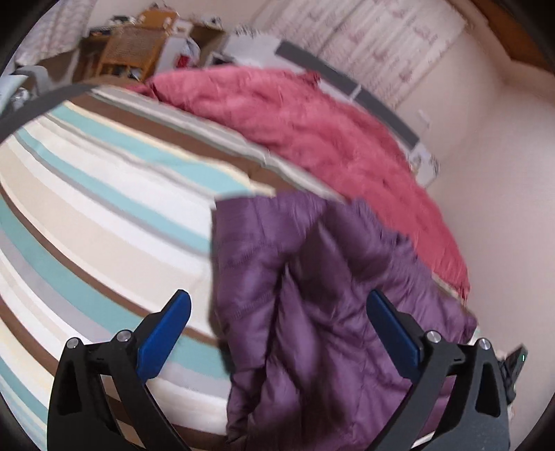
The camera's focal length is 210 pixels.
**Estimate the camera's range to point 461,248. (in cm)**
Approximately 140.8 centimetres.

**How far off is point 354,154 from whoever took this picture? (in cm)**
Approximately 70.5 centimetres.

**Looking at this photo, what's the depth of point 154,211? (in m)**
Approximately 0.184 metres.

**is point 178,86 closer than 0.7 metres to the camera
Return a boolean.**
True

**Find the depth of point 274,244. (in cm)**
Approximately 19.2 centimetres.

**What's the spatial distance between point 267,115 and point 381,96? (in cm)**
Approximately 192.2 centimetres.

